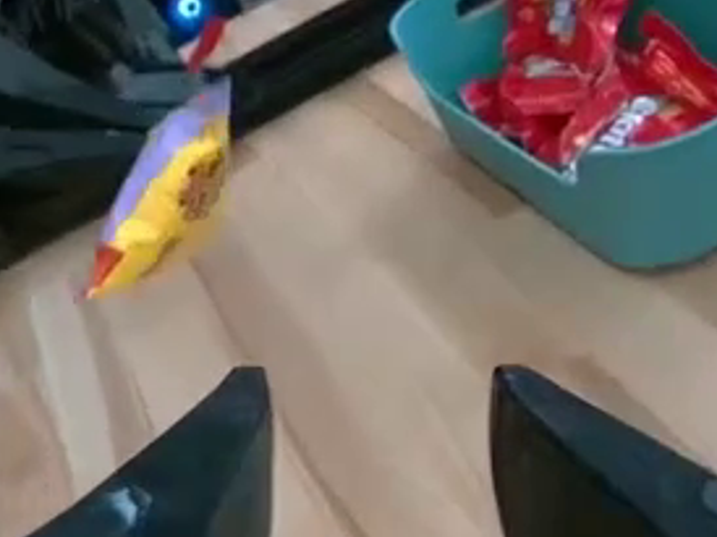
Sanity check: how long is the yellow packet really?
Somewhere around 64 mm.
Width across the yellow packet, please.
That'd be about 26 mm.
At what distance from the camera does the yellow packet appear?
Around 230 mm.
